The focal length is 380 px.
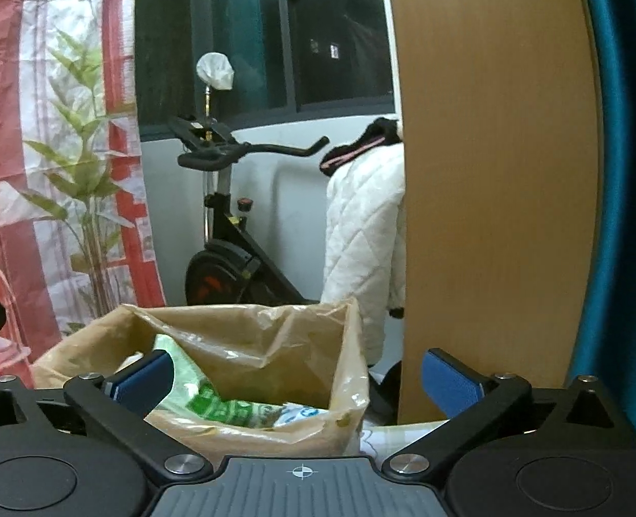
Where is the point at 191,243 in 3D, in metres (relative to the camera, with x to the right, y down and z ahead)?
(-0.582, -0.069, 1.703)

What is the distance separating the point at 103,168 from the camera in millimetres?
1002

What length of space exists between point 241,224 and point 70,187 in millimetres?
606

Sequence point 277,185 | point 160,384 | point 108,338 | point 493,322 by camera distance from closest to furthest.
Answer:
point 160,384
point 108,338
point 493,322
point 277,185

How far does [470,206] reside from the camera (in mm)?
553

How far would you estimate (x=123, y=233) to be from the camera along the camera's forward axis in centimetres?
109.0

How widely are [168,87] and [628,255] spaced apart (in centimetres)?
187.1

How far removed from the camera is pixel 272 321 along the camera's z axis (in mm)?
436

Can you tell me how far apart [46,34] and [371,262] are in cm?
110.4

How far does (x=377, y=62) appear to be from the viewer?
1289 mm

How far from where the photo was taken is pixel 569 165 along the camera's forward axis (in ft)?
1.465

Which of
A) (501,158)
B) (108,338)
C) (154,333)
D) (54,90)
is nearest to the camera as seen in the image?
(108,338)

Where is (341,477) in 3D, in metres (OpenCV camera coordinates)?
(0.004, 0.035, 0.055)

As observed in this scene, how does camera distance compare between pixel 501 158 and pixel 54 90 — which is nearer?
pixel 501 158

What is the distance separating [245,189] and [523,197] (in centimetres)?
131.5

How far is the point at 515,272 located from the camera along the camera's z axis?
0.539 meters

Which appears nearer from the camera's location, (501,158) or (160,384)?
(160,384)

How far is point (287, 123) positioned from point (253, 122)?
0.899 ft

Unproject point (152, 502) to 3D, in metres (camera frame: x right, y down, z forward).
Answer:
(-0.025, 0.037, 0.046)

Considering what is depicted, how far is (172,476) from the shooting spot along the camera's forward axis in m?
0.052

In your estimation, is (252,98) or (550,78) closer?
(550,78)

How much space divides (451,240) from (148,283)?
0.985m

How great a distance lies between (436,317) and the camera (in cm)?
64.3
